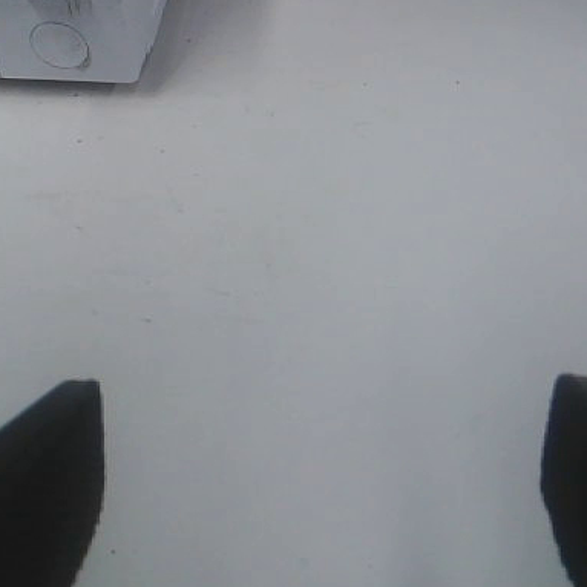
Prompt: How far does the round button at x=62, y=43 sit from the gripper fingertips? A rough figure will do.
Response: Looks like 43 cm.

